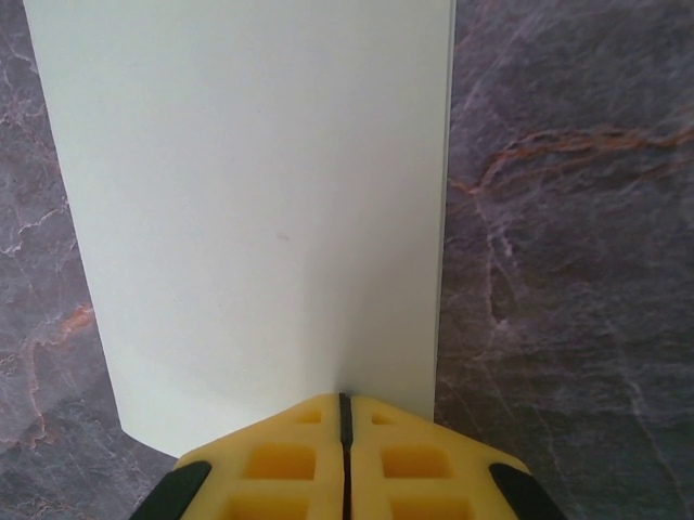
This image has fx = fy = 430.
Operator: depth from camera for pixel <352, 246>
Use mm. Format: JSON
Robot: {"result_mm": 79}
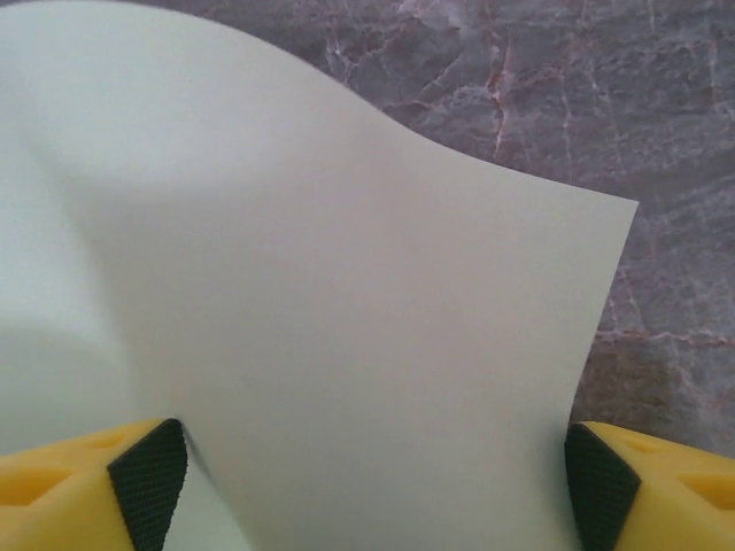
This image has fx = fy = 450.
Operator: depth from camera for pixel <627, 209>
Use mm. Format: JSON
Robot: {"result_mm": 87}
